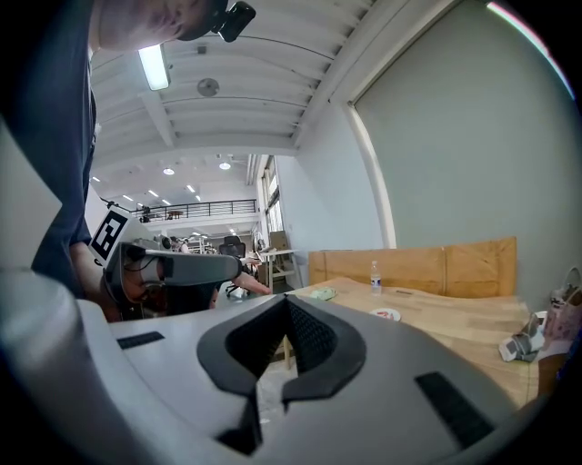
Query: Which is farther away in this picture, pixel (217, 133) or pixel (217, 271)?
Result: Farther: pixel (217, 133)
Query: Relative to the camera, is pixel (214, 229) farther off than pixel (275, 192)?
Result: yes
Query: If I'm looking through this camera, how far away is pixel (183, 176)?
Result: Pixel (183, 176) sits about 5.69 m away.
